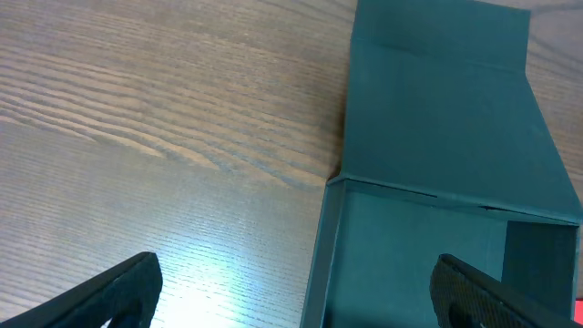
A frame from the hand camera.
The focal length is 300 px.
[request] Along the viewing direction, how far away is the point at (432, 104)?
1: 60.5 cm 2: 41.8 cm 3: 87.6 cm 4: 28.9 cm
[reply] 4
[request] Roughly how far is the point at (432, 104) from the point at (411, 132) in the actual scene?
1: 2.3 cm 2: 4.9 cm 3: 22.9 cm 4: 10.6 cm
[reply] 2
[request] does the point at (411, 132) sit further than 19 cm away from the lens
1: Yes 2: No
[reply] 1
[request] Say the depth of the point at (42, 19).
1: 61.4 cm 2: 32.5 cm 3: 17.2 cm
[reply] 2
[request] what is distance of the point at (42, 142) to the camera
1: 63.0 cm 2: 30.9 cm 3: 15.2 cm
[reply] 2
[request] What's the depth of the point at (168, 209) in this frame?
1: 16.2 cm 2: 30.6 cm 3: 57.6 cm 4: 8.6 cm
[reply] 2
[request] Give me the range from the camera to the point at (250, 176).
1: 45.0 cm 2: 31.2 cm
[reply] 2
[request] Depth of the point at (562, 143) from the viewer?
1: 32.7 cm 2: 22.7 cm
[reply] 1
